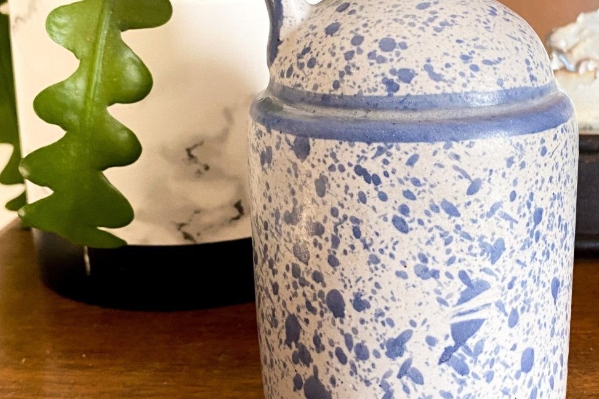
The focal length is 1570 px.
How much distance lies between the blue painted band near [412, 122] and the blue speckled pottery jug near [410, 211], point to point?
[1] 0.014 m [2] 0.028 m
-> 2
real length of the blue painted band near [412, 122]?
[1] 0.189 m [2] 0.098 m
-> 2
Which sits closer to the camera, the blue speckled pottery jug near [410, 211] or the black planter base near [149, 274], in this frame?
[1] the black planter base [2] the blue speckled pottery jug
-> 2
